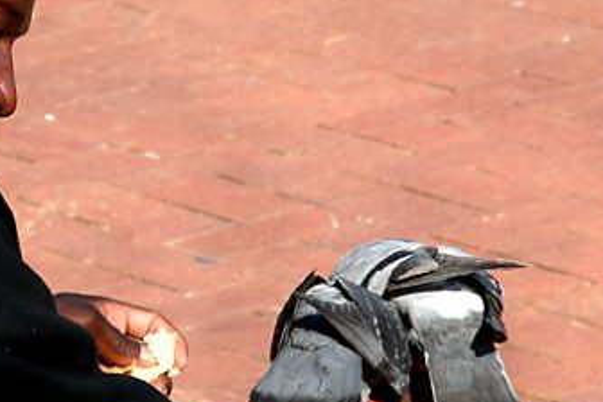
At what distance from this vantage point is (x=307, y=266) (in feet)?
31.9

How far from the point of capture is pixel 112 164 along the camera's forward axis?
10.8m

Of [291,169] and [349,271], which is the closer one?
[349,271]

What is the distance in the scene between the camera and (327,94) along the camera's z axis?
37.6 ft

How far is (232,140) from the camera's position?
11000 millimetres

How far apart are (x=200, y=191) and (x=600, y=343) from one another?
1.57m

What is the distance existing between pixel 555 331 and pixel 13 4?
4.79m

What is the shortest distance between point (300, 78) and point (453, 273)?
23.4 ft

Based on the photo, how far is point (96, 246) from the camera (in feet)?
32.8

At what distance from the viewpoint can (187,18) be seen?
12.4 meters

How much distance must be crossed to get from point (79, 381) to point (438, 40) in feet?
26.3

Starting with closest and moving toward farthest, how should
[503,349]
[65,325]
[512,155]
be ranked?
[65,325], [503,349], [512,155]

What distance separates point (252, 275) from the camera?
971 centimetres

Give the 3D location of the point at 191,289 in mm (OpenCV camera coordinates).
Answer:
(-223, 180, 9615)

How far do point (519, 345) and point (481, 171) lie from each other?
1.47 meters

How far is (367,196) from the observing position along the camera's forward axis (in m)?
10.4

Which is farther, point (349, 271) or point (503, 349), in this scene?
point (503, 349)

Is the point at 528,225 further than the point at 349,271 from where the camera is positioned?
Yes

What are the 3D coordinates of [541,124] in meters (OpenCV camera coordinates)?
(0.56, -0.18, 11.07)

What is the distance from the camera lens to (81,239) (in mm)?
10053

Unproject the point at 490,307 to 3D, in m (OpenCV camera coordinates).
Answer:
(0.18, 0.10, 4.58)

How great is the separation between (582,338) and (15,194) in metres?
1.76

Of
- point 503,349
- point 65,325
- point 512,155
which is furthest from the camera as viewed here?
point 512,155
